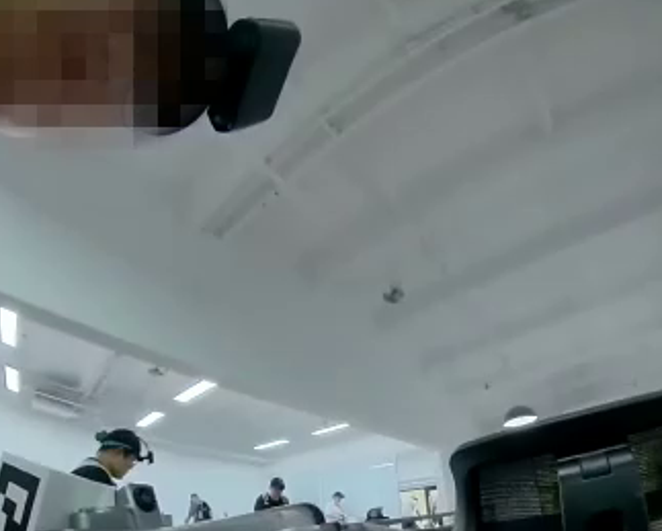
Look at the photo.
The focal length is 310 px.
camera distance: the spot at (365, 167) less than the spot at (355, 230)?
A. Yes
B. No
A
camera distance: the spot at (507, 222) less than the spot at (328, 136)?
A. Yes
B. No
B
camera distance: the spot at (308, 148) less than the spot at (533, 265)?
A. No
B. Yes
B
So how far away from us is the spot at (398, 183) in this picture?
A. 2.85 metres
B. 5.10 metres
A
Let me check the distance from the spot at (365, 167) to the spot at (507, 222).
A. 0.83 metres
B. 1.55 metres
B
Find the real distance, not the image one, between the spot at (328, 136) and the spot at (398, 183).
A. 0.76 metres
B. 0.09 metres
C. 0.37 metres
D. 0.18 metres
A
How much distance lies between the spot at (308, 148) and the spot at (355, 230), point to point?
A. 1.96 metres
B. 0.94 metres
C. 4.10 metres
B
